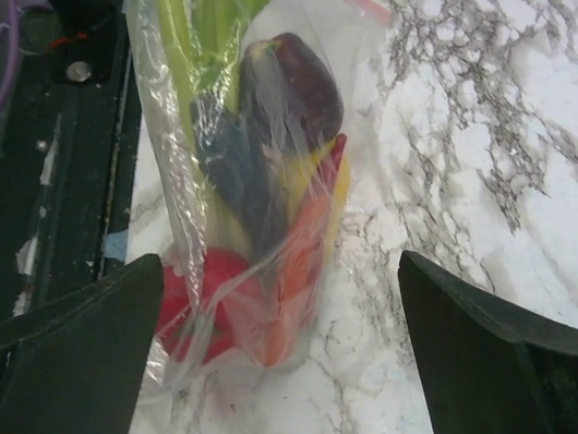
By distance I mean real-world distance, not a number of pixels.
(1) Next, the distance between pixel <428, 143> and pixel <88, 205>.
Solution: 36.2 cm
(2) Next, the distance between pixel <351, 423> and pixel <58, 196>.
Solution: 36.4 cm
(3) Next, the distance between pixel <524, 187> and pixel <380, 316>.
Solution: 20.0 cm
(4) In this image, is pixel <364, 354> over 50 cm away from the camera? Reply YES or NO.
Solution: NO
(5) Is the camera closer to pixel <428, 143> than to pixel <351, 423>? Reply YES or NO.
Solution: NO
